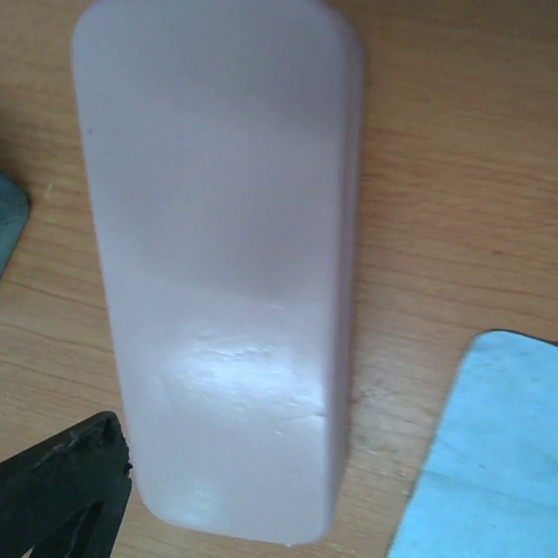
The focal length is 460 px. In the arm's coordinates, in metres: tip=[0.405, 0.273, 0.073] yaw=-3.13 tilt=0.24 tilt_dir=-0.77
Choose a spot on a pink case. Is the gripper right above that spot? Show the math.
Pink case: pixel (220, 105)
Where the gripper would land: (378, 319)
Offset right in the image ≈ -0.033 m
Offset up in the image ≈ 0.066 m
Image right, in the arm's axes = (cos(yaw), sin(yaw)) = (cos(-3.13), sin(-3.13)) = (-1.000, -0.012)
Image up, in the arm's axes = (-sin(yaw), cos(yaw)) = (0.012, -1.000)
Move = offset right · image right + offset up · image up = -0.033 · (-1.000, -0.012) + 0.066 · (0.012, -1.000) = (0.034, -0.066) m
New position = tip + move = (0.405, 0.273) + (0.034, -0.066) = (0.439, 0.207) m
Length of the move = √(0.034² + (-0.066)²) = 0.074 m
Lined up (within 0.02 m)? 0.074 ≥ 0.02, so no
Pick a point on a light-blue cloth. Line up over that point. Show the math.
Light-blue cloth: pixel (488, 499)
Where the gripper would land: (378, 319)
Offset right in the image ≈ 0.042 m
Offset up in the image ≈ -0.071 m
Image right, in the arm's axes = (cos(yaw), sin(yaw)) = (cos(-3.13), sin(-3.13)) = (-1.000, -0.012)
Image up, in the arm's axes = (-sin(yaw), cos(yaw)) = (0.012, -1.000)
Move = offset right · image right + offset up · image up = 0.042 · (-1.000, -0.012) + (-0.071) · (0.012, -1.000) = (-0.043, 0.070) m
New position = tip + move = (0.405, 0.273) + (-0.043, 0.070) = (0.362, 0.343) m
Length of the move = √((-0.043)² + 0.070²) = 0.082 m
Lined up to begin with (within 0.02 m)? 0.082 ≥ 0.02, so no
